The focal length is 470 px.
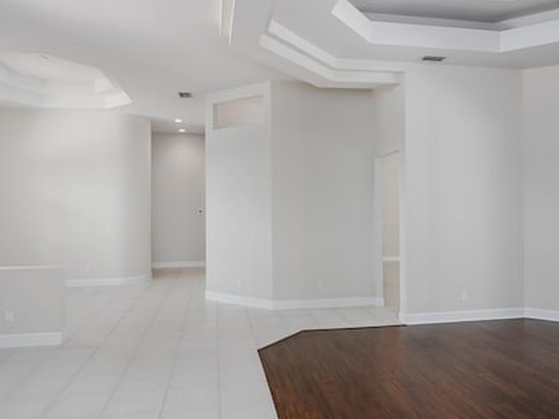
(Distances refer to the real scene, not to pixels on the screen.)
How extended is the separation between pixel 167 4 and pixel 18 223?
6219 mm

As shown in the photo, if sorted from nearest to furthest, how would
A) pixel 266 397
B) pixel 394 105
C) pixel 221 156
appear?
pixel 266 397 < pixel 394 105 < pixel 221 156

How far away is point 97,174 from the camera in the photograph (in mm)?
9041

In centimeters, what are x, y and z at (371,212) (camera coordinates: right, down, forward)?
(139, 4, 700)

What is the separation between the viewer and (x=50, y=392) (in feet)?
12.8

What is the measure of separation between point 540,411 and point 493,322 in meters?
2.65

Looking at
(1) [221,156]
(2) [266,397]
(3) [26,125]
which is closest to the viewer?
(2) [266,397]

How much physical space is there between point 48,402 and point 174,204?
7.96m

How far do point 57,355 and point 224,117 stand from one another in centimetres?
422

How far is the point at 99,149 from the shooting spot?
9041 millimetres

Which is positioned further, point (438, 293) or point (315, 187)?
point (315, 187)

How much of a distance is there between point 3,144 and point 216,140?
13.6 ft

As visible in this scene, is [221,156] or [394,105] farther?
[221,156]

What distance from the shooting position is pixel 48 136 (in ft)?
29.0

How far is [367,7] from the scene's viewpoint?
5.03 metres

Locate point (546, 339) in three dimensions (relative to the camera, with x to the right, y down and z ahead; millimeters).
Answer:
(2929, 1429, 4979)

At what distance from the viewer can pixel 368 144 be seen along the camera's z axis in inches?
276

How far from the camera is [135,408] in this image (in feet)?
11.7

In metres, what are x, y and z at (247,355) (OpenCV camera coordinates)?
(-0.31, 1.47, 4.76)

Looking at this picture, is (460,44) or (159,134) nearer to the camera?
(460,44)

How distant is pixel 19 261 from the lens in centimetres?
879

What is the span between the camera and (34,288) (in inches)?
206

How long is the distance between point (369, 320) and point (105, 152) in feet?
19.4
